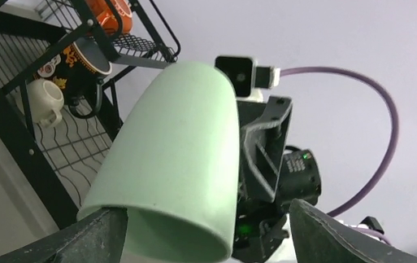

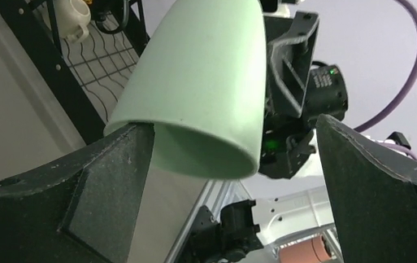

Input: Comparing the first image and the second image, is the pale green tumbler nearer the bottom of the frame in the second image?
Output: no
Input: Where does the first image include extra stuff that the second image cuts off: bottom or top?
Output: top
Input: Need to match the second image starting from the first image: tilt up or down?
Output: down
